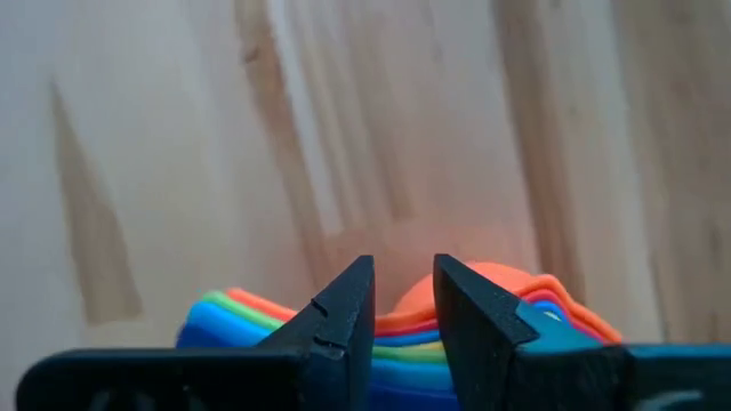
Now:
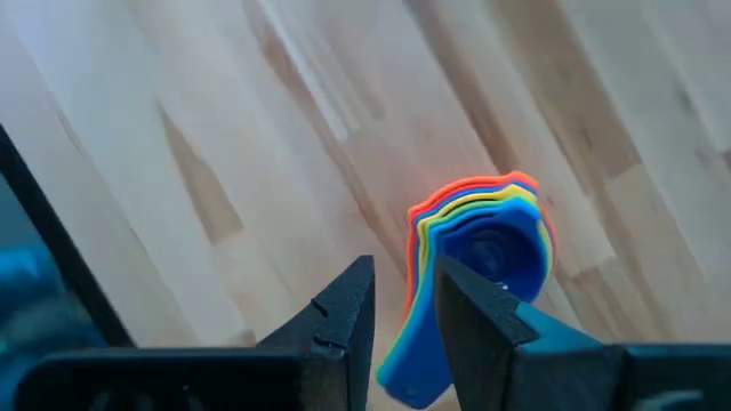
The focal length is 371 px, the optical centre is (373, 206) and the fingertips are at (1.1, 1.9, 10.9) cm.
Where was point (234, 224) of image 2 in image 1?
[129, 307]
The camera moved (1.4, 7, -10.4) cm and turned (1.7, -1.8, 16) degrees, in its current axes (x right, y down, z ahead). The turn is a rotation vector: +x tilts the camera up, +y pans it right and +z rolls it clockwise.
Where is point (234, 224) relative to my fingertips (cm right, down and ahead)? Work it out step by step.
Match in image 1: (129, 307)
Lens distortion: small
With the camera's turn undone = (129, 307) rotated by (-1.7, 1.8, -16) degrees = (181, 378)
Parallax in y = 378 - 224 = 154 px
Pixels from centre = 378 - 206 = 172 px
Depth = (focal length * move down - pixels from centre * move ahead) / parallax = (371 * 7 - 172 * (-10.4)) / 154 = (2597 - (-1788.8)) / 154 = 4385.8 / 154 = 28.5 cm
Right of the camera = (x - centre x) * depth / focal length = (234 - 373) * 28.5 / 371 = -10.7 cm
Down from the camera = (y - centre y) * depth / focal length = (224 - 206) * 28.5 / 371 = 1.4 cm
Offset = (right, down, depth) - fingertips = (-10.7, 1.4, 28.5) - (1.1, 1.9, 10.9) = (-11.8, -0.5, 17.6) cm
Between the fingers? no
